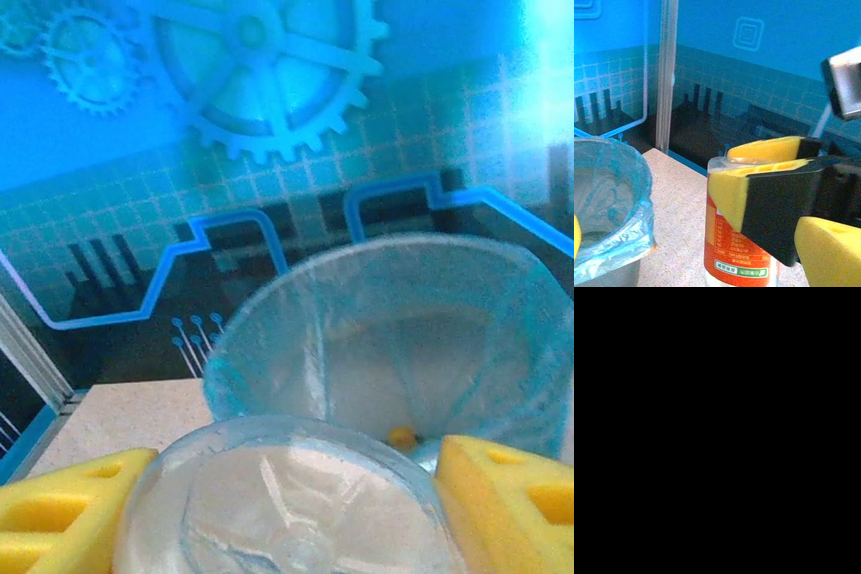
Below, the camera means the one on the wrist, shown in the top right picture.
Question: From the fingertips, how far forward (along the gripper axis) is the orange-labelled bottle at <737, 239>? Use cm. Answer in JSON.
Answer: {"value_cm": 4}

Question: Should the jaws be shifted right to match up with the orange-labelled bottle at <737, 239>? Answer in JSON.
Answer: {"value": true}

